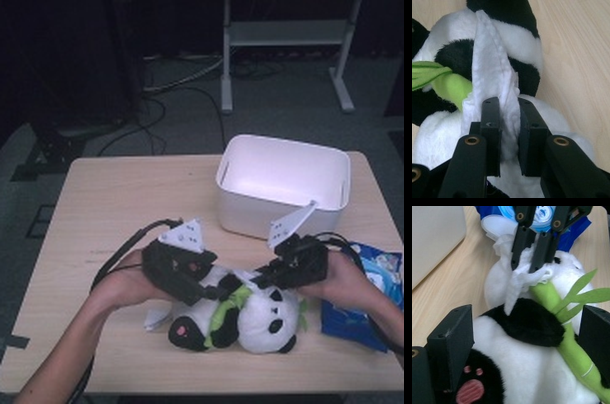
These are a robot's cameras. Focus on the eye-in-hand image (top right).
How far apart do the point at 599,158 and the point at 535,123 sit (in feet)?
0.55

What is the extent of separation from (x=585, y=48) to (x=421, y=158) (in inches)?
9.84

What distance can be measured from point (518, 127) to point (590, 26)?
25.8 cm

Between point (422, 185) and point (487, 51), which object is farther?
point (487, 51)

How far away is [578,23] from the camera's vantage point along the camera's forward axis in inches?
11.26

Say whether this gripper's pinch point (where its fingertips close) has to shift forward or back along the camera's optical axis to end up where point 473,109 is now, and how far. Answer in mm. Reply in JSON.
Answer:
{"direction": "back", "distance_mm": 25}

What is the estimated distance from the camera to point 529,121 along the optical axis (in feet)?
0.25

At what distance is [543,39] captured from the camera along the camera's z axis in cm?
27.5

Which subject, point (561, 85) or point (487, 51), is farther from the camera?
point (561, 85)

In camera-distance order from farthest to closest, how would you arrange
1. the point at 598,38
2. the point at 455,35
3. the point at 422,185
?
1. the point at 598,38
2. the point at 455,35
3. the point at 422,185

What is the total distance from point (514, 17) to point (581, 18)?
7.60 inches

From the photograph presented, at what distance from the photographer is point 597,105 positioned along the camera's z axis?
23.2cm

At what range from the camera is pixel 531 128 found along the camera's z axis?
7.1 cm

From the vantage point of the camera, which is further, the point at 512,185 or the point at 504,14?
the point at 504,14

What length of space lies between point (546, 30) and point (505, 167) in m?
0.25

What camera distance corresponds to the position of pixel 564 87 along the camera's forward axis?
24.3 centimetres

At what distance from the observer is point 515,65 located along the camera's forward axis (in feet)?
0.46

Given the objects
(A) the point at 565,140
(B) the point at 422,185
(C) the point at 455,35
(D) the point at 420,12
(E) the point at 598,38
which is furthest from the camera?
(D) the point at 420,12

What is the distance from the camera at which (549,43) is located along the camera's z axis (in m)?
0.27

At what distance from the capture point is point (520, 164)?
0.08 meters

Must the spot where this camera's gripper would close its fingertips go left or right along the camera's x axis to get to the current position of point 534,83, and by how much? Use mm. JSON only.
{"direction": "right", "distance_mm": 25}

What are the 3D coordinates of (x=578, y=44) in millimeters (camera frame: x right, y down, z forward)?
(95, -79, 270)

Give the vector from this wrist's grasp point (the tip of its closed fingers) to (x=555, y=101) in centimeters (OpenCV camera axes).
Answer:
(6.1, -0.4, 12.3)

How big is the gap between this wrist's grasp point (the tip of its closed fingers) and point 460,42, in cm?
6.3

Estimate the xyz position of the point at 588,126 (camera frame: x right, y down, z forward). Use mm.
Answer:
(89, 32, 222)

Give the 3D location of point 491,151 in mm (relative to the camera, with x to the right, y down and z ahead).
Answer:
(-8, 21, 72)

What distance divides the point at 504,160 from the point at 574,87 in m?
0.18
